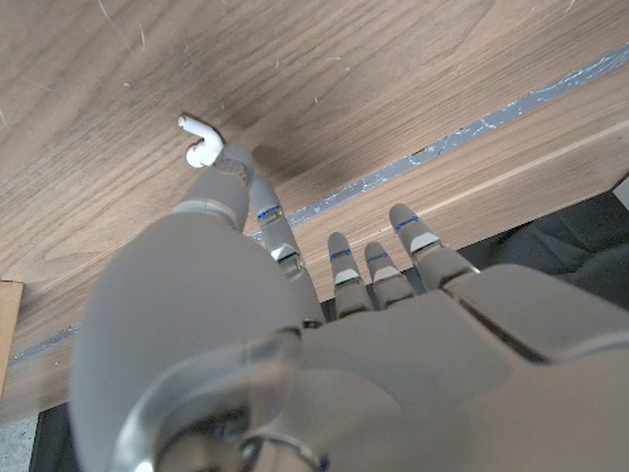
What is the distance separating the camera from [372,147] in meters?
0.212

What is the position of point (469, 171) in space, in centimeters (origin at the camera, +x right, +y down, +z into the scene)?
(13.9, -5.3, 27.5)

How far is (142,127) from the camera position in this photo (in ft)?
0.489

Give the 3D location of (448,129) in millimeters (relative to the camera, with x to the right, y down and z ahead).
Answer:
(96, -71, 220)

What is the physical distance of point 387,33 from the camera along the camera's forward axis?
148 mm

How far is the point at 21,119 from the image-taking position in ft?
0.420

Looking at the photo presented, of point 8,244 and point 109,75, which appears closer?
point 109,75

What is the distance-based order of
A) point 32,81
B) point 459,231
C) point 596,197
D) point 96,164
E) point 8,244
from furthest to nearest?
point 596,197, point 459,231, point 8,244, point 96,164, point 32,81

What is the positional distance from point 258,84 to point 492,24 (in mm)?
125

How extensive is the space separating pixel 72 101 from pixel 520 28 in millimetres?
231

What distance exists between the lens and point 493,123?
0.229 m

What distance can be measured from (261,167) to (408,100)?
3.94 inches

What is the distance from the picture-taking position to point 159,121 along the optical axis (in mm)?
149

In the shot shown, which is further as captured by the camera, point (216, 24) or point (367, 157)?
point (367, 157)

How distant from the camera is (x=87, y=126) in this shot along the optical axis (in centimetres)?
14.0

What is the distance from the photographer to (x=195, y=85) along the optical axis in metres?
0.140

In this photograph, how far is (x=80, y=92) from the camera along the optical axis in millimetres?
126

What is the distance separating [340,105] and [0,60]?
0.154m

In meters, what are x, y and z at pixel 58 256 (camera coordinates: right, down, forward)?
(-0.198, 0.014, 0.211)

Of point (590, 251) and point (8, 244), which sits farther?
point (590, 251)

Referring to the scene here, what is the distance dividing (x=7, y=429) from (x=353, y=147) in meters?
1.037

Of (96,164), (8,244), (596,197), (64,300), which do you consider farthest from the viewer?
(596,197)

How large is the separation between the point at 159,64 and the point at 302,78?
6.8 centimetres
